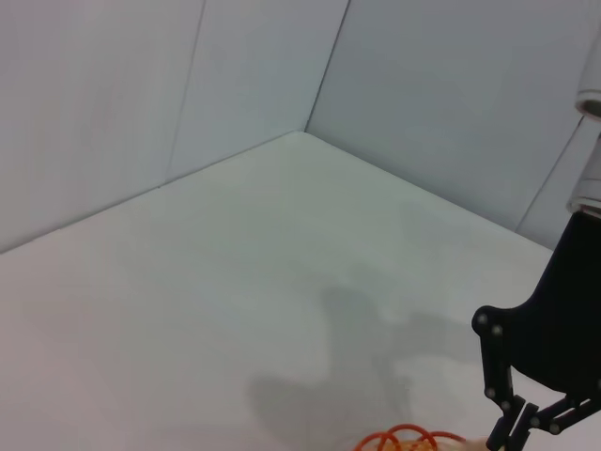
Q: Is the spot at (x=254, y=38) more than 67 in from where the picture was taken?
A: no
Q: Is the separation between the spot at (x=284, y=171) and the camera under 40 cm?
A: no
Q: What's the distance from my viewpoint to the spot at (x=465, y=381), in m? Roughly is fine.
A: The distance between the lens and the spot at (x=465, y=381) is 0.54 m.
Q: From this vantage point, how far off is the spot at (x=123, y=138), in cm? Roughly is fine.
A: In this image, the depth of the spot at (x=123, y=138) is roughly 56 cm.
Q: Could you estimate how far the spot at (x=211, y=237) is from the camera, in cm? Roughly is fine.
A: Measured from the camera, the spot at (x=211, y=237) is 61 cm away.
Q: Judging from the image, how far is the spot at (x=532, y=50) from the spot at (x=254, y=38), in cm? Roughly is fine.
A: distance from the spot at (x=532, y=50) to the spot at (x=254, y=38) is roughly 40 cm
